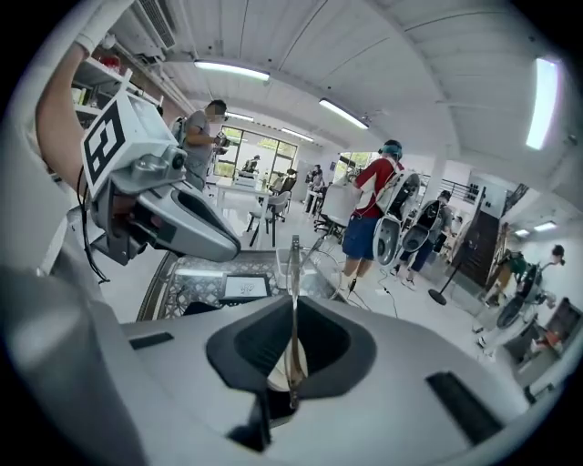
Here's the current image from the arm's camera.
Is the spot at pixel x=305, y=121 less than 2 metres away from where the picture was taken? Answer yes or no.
no
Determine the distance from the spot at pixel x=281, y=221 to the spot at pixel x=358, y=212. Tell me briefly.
Between the spot at pixel x=281, y=221 and the spot at pixel x=358, y=212, the distance is 2158 millimetres.
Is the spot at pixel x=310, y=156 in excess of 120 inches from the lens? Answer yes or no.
yes
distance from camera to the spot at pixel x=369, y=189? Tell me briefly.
Relative to the camera, the spot at pixel x=369, y=189 sits at a depth of 1097 millimetres.
